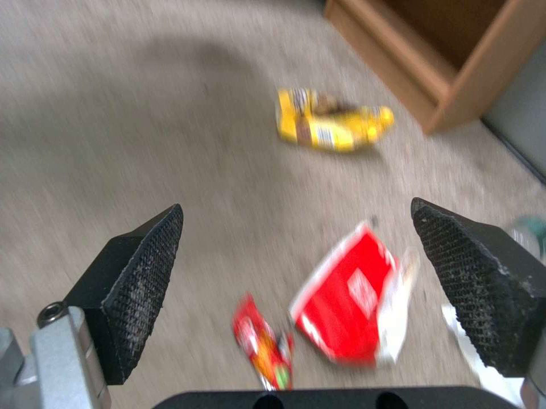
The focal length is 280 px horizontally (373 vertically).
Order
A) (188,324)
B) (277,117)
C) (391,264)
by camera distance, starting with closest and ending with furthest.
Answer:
(188,324) < (391,264) < (277,117)

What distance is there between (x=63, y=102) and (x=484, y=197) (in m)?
0.715

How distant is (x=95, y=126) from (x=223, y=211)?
0.172 m

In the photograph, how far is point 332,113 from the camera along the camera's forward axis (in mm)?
459

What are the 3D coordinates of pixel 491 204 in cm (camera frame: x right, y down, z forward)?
(43.0, 0.0, 53.8)

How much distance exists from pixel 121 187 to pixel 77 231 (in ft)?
0.180

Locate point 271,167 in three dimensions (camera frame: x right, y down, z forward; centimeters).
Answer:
(-0.3, -3.9, 39.1)

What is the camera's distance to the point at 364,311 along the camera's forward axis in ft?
0.966

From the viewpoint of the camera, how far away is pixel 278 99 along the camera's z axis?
1.428 ft

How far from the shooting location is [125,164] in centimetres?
31.8

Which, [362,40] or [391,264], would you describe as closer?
[391,264]

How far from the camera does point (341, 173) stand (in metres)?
0.437

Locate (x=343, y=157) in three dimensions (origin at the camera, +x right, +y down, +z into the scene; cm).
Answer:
(11.7, -5.9, 45.9)

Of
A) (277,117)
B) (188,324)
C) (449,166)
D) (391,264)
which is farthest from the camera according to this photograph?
(449,166)

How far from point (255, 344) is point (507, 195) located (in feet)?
2.024

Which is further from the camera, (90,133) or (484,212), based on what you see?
(484,212)

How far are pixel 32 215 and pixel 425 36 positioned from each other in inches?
36.16

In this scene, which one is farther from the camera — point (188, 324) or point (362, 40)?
point (362, 40)

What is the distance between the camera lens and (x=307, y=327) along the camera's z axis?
27.5 centimetres

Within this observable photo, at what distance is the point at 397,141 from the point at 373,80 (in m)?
0.166

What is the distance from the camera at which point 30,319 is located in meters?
0.221

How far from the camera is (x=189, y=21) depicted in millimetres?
506

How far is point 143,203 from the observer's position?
301 mm
